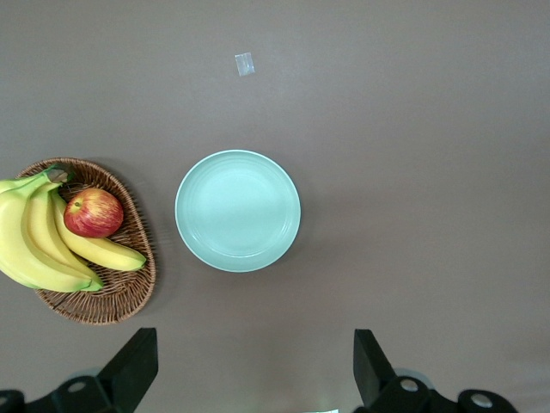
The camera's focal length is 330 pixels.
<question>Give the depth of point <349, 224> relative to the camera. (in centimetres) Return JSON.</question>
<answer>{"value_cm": 56.0}</answer>
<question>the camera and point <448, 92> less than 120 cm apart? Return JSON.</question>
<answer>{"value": true}</answer>
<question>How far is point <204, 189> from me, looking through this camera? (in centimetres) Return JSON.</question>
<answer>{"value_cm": 53.6}</answer>
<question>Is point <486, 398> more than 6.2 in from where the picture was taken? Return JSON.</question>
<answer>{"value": false}</answer>
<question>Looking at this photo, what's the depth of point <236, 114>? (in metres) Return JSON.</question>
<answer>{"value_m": 0.517}</answer>
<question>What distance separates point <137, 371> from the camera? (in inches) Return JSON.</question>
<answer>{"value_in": 5.1}</answer>
